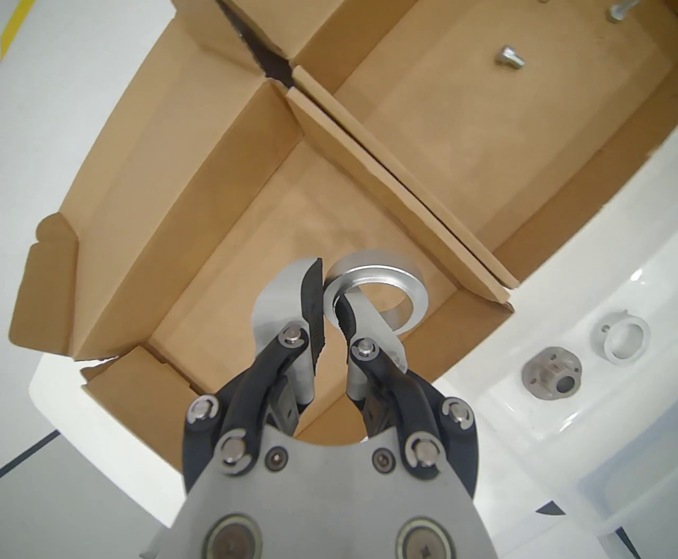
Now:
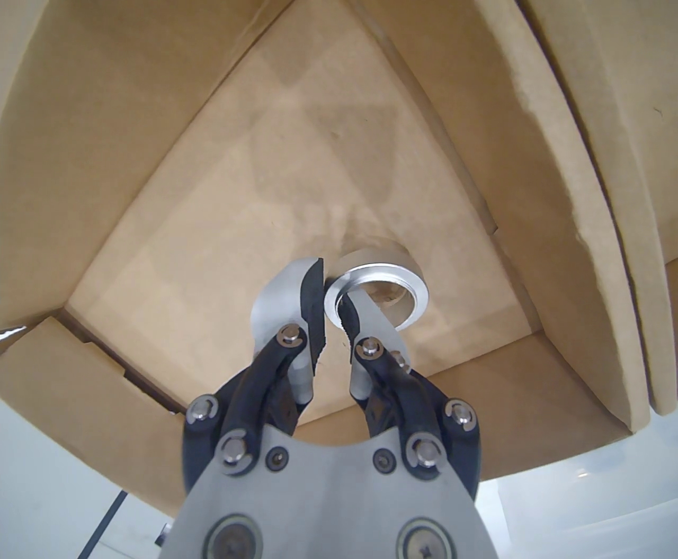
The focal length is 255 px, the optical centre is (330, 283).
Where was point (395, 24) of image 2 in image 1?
[334, 155]
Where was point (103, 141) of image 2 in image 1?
[207, 219]
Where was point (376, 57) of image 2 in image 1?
[331, 168]
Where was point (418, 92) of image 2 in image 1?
[352, 178]
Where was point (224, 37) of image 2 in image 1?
[263, 170]
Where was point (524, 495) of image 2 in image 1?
[533, 456]
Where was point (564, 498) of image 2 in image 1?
[572, 455]
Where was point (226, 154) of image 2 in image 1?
[264, 221]
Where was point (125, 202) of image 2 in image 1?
[206, 255]
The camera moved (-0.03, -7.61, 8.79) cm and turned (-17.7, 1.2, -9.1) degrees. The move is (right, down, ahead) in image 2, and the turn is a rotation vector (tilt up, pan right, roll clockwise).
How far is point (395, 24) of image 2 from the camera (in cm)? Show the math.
In image 1: (334, 155)
Lens distortion: too large to triangulate
Estimated depth ≈ 7.8 cm
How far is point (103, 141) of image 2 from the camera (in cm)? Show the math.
In image 1: (207, 219)
Lens distortion: too large to triangulate
Estimated depth ≈ 10.1 cm
